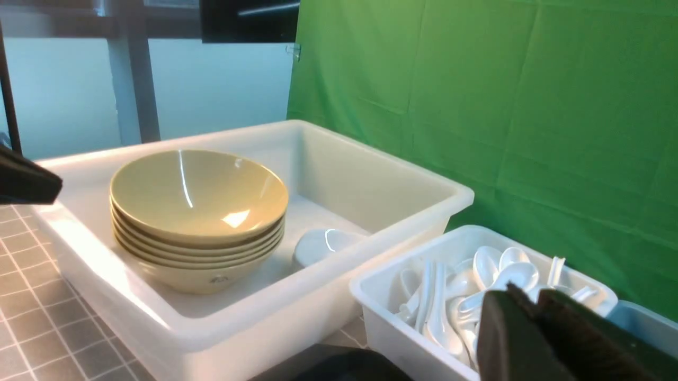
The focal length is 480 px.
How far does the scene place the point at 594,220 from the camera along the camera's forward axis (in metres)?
0.64

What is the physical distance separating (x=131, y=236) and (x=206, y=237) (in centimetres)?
8.7

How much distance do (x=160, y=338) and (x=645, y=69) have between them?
0.59 m

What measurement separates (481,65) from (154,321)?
0.55 m

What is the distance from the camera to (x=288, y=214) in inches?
34.83

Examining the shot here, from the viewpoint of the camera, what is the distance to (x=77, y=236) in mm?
480

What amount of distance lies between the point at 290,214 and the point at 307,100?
24.1 cm

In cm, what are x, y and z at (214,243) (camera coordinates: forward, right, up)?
(56.1, -15.7, -5.2)

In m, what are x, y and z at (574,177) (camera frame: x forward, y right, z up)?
(0.645, 0.301, 0.029)

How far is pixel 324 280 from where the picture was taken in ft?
1.65

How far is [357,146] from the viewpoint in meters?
0.85

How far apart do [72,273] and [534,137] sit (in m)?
0.63

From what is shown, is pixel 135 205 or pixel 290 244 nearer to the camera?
pixel 135 205

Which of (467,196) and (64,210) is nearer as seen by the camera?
(64,210)

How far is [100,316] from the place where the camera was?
1.892 ft

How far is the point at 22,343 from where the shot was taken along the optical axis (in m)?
0.53

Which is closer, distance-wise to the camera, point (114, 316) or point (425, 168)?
point (114, 316)

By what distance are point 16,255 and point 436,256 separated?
57.6cm

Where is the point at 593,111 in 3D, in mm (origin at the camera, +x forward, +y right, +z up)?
(611, 309, 111)

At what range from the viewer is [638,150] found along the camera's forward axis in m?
0.59

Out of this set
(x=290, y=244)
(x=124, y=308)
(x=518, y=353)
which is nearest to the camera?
(x=518, y=353)

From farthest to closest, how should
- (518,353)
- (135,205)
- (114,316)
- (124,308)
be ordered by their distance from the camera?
(135,205) > (114,316) > (124,308) > (518,353)

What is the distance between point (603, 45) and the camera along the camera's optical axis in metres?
0.59
